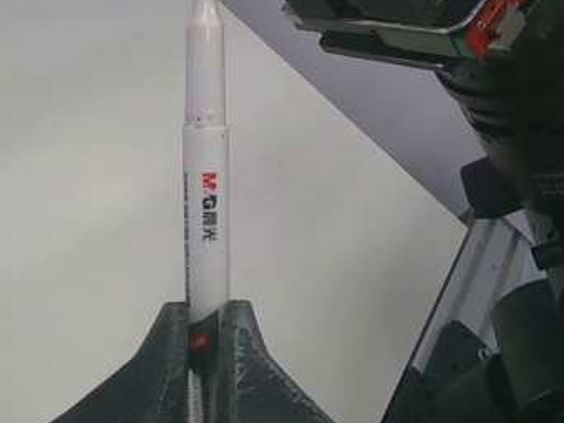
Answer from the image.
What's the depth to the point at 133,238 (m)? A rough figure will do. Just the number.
0.40
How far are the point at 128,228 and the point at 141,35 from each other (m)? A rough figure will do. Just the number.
0.21
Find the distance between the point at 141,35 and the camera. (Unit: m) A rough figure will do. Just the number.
0.53
